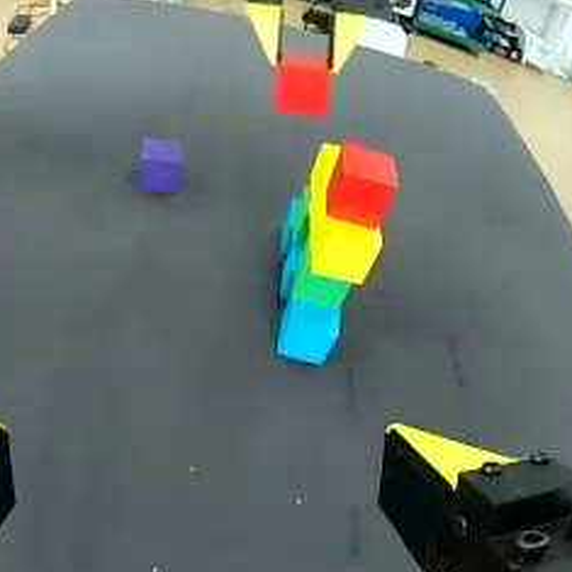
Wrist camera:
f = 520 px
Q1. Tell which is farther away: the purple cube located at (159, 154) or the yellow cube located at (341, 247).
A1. The purple cube.

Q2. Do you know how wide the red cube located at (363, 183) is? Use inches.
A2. 1.4 inches.

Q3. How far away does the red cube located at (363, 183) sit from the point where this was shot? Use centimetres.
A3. 25.0 centimetres.

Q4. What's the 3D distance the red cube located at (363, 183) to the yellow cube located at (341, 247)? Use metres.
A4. 0.036 metres.

